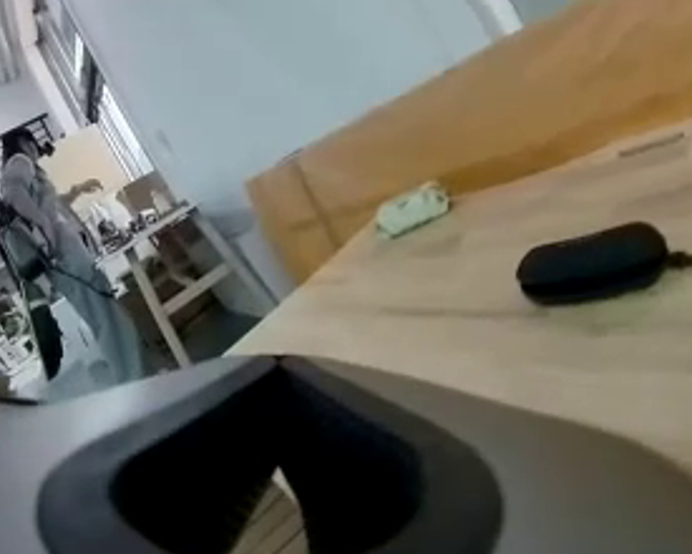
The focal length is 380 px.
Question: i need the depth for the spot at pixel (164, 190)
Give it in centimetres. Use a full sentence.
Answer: The distance between the lens and the spot at pixel (164, 190) is 230.4 cm.

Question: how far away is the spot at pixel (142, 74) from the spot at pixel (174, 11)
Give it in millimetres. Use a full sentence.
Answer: The real-world distance between the spot at pixel (174, 11) and the spot at pixel (142, 74) is approximately 633 mm.

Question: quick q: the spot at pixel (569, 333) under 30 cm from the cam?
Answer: No.

